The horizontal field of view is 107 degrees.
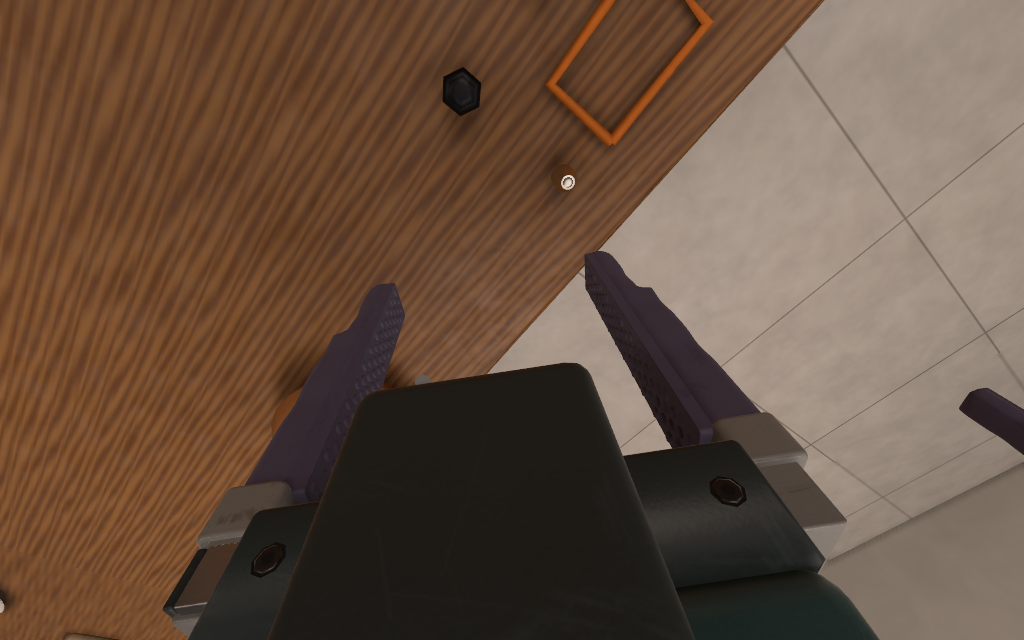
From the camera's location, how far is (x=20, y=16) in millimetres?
460

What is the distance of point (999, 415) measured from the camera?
0.22 meters

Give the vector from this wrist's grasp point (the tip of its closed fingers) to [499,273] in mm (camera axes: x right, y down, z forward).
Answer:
(-14, -67, 512)

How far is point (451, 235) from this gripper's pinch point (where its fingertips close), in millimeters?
495

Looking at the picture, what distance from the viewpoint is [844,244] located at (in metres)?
1.65

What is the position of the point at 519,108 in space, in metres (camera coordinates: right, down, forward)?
(0.011, -0.302, 0.548)

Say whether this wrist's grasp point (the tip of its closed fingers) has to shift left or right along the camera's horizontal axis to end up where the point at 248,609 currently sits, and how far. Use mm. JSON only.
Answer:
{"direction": "left", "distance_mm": 26}

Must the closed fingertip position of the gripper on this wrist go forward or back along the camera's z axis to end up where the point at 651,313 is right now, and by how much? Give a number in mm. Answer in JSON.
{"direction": "back", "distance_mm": 52}

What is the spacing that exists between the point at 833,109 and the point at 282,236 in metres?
1.80

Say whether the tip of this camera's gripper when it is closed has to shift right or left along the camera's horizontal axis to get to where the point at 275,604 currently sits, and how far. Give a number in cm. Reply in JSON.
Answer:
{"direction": "left", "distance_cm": 2.3}

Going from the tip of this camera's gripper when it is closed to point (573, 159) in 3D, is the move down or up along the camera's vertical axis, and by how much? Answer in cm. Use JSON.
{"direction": "up", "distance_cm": 23.1}

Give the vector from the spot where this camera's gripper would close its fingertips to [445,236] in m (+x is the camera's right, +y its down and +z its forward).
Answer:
(-0.102, -0.124, 0.470)

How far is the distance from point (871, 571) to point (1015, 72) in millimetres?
3351

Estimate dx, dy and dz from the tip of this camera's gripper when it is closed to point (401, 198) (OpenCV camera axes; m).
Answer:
(-0.165, -0.175, 0.433)

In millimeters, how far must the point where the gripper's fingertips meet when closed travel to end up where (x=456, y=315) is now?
558

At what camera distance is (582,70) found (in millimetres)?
530

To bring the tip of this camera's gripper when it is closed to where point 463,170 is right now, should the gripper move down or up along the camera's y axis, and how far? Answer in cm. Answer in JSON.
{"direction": "up", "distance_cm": 21.3}

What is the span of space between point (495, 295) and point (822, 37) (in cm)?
147.2

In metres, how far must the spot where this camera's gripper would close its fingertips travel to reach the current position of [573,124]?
0.49

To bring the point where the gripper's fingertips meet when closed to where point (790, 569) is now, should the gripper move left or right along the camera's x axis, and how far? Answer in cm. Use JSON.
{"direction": "right", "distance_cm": 4.3}
